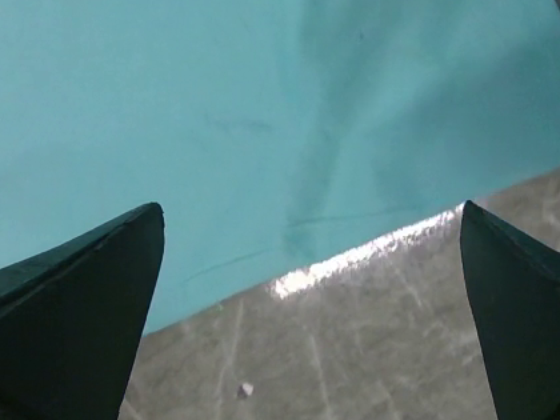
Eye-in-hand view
If the end effector travels 20 centimetres straight along where it's pointed, does it stop short of the teal cloth at (298, 42)? Answer yes or no.
=> No.
